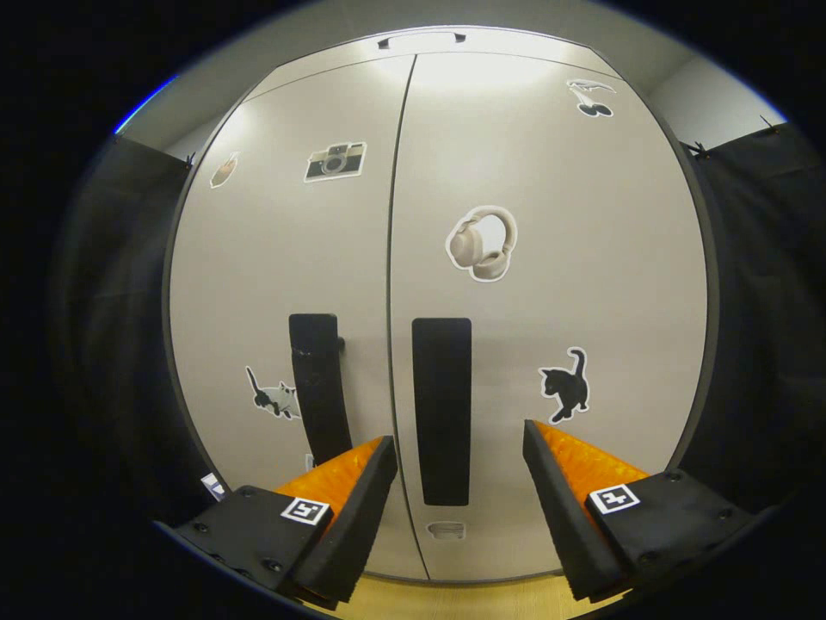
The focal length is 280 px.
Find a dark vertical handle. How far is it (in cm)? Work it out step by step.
Position in the image: (440, 337)
Opposite edges: (416, 411), (471, 411)
Span in the image = 471 - 416 = 55 px
Actual span ≈ 3.1 cm
Distance from the camera = focal length × actual span / span in the image = 280 × 3.1 / 55 = 15.8 cm
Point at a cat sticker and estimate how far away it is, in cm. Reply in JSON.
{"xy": [563, 381], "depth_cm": 18.0}
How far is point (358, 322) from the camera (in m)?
0.184
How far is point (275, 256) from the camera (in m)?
0.183
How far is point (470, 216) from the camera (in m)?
0.177
